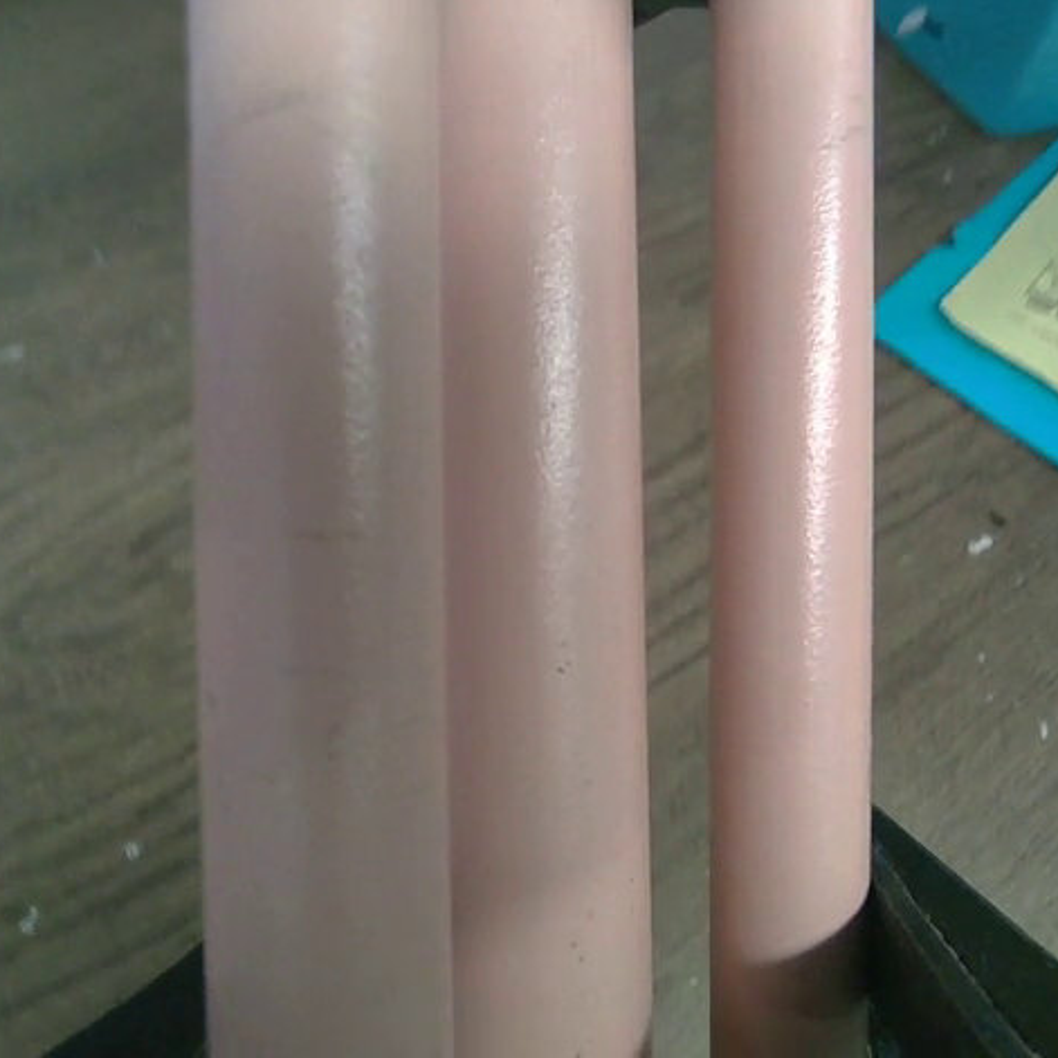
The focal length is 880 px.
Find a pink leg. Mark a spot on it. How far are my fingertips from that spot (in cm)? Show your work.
Where the fingertips would meet: pixel (612, 847), depth ≈ 9.5 cm
Pink leg: pixel (794, 37), depth ≈ 6.5 cm
Forward = object depth − fingertip depth = 6.5 − 9.5 = -3.0 cm
Right of the fingertips ≈ 1.3 cm
Down from the fingertips ≈ -7.1 cm
Total distance = √(forward² + right² + down²) = √((-3.0)² + 1.3² + (-7.1)²) = 7.8 cm
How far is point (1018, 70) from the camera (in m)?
0.362
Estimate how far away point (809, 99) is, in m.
0.065
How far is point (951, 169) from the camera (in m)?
0.372
